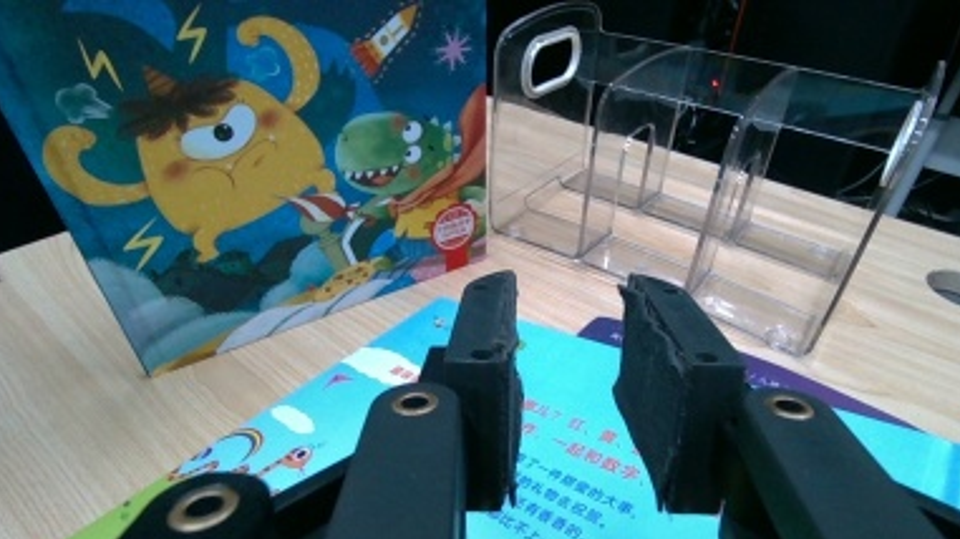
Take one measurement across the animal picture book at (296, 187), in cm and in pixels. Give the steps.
Physical span ≈ 22.8 cm
Edges: (46, 187), (485, 187)
Span in pixels = 485 - 46 = 439 px
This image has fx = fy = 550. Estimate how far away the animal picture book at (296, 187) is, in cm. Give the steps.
Depth = focal length × physical span / span in pixels = 550 × 22.8 / 439 = 28.6 cm
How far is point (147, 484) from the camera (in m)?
0.246
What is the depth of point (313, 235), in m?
0.316
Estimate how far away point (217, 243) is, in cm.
28.6
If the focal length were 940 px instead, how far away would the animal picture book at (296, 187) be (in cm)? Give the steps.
Depth = focal length × physical span / span in pixels = 940 × 22.8 / 439 = 48.8 cm
